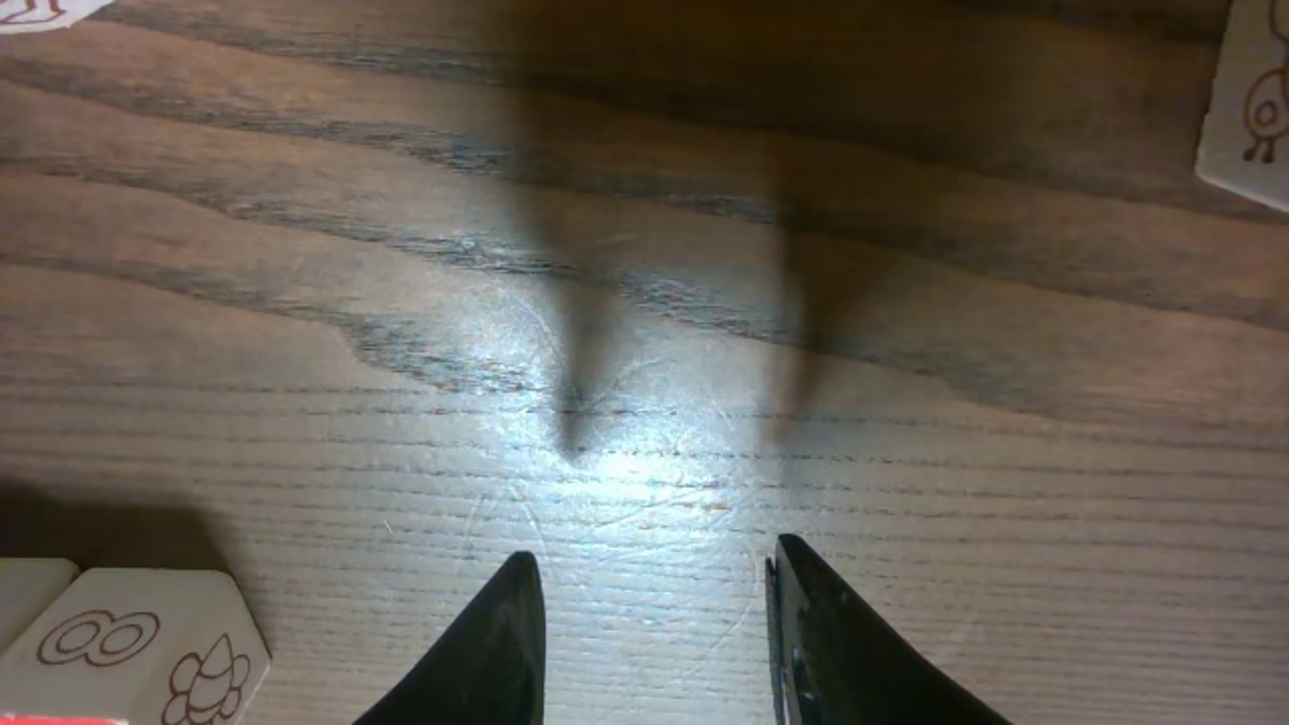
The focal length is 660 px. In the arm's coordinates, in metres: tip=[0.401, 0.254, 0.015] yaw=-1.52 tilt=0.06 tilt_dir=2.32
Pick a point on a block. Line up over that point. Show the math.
Block: at (43, 572)
Where the gripper would land: (644, 503)
Gap right in the image ≈ -0.117 m
Gap up in the image ≈ -0.020 m
Image right, in the arm's axes = (cos(yaw), sin(yaw)) = (cos(-1.52), sin(-1.52)) = (0.051, -0.999)
Image up, in the arm's axes = (-sin(yaw), cos(yaw)) = (0.999, 0.051)
Move = gap right × image right + gap up × image up = -0.117 × (0.051, -0.999) + (-0.020) × (0.999, 0.051) = (-0.026, 0.116) m
Target = tip + move = (0.401, 0.254) + (-0.026, 0.116) = (0.375, 0.370) m
Length of the move = √((-0.026)² + 0.116²) = 0.119 m
Lined up before the move (within 0.02 m)? 0.119 ≥ 0.02, so no
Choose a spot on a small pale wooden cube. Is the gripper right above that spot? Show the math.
Small pale wooden cube: at (141, 651)
Where the gripper would land: (644, 503)
Gap right in the image ≈ -0.090 m
Gap up in the image ≈ -0.026 m
Image right, in the arm's axes = (cos(yaw), sin(yaw)) = (cos(-1.52), sin(-1.52)) = (0.051, -0.999)
Image up, in the arm's axes = (-sin(yaw), cos(yaw)) = (0.999, 0.051)
Move = gap right × image right + gap up × image up = -0.090 × (0.051, -0.999) + (-0.026) × (0.999, 0.051) = (-0.031, 0.089) m
Target = tip + move = (0.401, 0.254) + (-0.031, 0.089) = (0.370, 0.343) m
Length of the move = √((-0.031)² + 0.089²) = 0.094 m
Lined up (within 0.02 m)? 0.094 ≥ 0.02, so no
